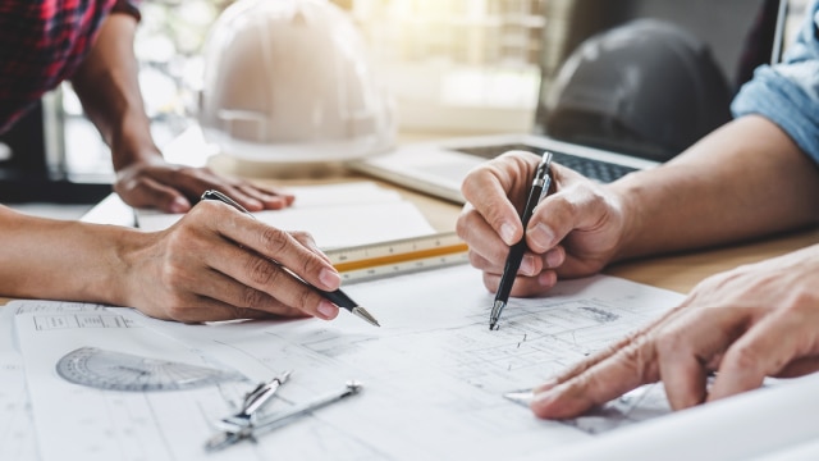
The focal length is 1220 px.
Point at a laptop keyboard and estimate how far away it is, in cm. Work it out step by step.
Position in the image: (559, 158)
Edges: (454, 149), (635, 170)
Apparent span = √((635 − 454)² + (170 − 149)²) = 182 px
Real span ≈ 16.9 cm
Distance from the camera = focal length × real span / apparent span = 1220 × 16.9 / 182 = 113.3 cm
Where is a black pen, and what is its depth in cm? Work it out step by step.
Position in the image: (326, 295)
Edges: (205, 191), (380, 325)
Apparent span = √((380 − 205)² + (325 − 191)²) = 220 px
Real span ≈ 13.3 cm
Distance from the camera = focal length × real span / apparent span = 1220 × 13.3 / 220 = 73.8 cm
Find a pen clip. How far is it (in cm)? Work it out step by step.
Position in the image: (223, 199)
Edges: (204, 192), (251, 214)
Apparent span = √((251 − 204)² + (214 − 192)²) = 52 px
Real span ≈ 3.3 cm
Distance from the camera = focal length × real span / apparent span = 1220 × 3.3 / 52 = 77.4 cm
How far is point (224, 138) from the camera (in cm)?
118.7
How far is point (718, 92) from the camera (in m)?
1.12
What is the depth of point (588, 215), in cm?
83.7
